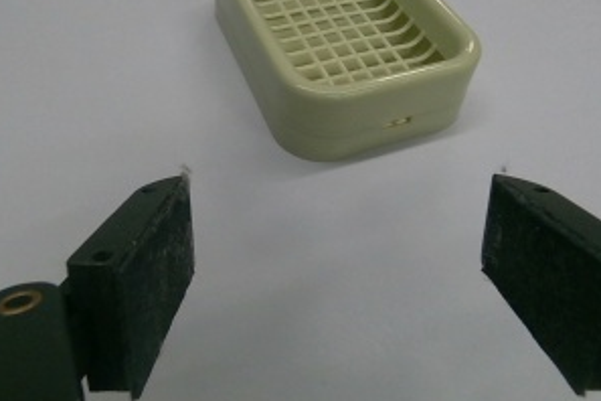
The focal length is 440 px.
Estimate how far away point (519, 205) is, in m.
0.09
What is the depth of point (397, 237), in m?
0.15
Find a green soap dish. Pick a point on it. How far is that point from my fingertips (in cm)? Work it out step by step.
Where the fingertips would meet: at (331, 207), depth ≈ 11.4 cm
Green soap dish: at (357, 51), depth ≈ 19.7 cm
Forward = object depth - fingertip depth = 19.7 - 11.4 = 8.3 cm
Right of the fingertips ≈ 1.9 cm
Down from the fingertips ≈ -6.4 cm
Straight-line distance = sqrt(forward^2 + right^2 + down^2) = sqrt(8.3^2 + 1.9^2 + (-6.4)^2) = 10.7 cm
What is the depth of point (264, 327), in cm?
13.3
